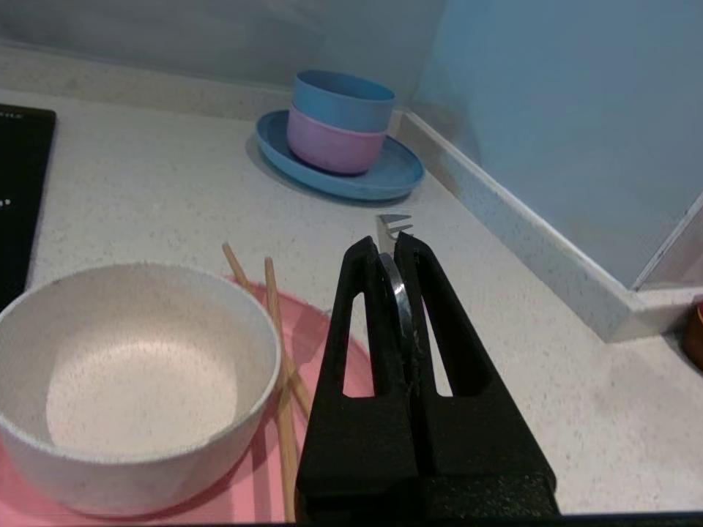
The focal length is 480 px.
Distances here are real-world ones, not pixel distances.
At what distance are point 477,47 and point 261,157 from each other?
30.0 centimetres

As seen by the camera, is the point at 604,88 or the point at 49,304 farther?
the point at 604,88

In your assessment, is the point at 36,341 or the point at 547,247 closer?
the point at 36,341

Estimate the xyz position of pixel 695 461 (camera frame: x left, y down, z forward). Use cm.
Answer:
(-23.3, 13.5, 31.6)

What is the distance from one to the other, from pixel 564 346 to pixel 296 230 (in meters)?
0.246

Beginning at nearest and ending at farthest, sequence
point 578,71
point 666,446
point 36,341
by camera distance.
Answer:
point 36,341
point 666,446
point 578,71

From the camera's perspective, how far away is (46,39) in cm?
51.5

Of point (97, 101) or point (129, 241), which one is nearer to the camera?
point (129, 241)

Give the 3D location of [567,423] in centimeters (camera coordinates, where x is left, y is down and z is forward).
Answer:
(-14.3, 10.7, 31.2)

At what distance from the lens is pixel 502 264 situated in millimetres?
477

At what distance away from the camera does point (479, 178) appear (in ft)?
1.825

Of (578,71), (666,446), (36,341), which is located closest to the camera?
(36,341)

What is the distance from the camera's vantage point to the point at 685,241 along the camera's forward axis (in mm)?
377

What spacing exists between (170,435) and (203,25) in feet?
1.669

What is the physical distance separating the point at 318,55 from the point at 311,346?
47.7 cm

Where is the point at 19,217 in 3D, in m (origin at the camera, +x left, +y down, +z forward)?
(0.232, -0.032, 0.330)

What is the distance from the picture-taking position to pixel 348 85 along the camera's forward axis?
57.9 cm

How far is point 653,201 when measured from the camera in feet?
1.267

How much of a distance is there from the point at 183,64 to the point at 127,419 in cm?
48.7

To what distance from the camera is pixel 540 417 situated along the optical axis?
0.310 m

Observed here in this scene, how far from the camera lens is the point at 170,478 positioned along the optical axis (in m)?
0.171

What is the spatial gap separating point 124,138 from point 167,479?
1.352 ft

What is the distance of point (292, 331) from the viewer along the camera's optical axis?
294 mm
